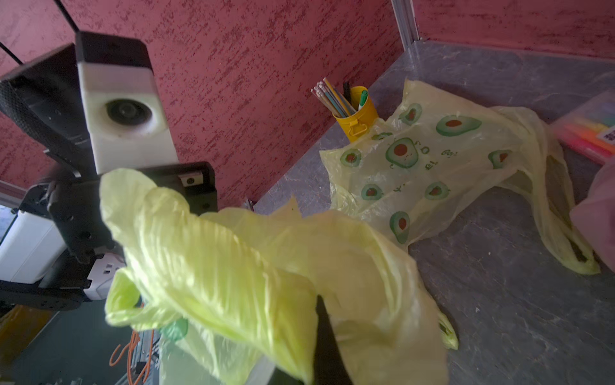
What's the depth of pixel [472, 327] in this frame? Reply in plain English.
The distance between the camera and pixel [472, 327] comes out to 30 cm.
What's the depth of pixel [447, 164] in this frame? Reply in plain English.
The distance between the camera and pixel [447, 164] comes out to 40 cm.
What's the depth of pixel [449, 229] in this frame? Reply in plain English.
The distance between the camera and pixel [449, 229] comes out to 37 cm.
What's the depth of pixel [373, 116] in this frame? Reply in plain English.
The distance between the camera and pixel [373, 116] comes out to 51 cm.
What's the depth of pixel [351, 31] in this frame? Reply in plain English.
The distance between the camera and pixel [351, 31] comes out to 61 cm.
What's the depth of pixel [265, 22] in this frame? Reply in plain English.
The distance between the camera and pixel [265, 22] comes out to 52 cm.
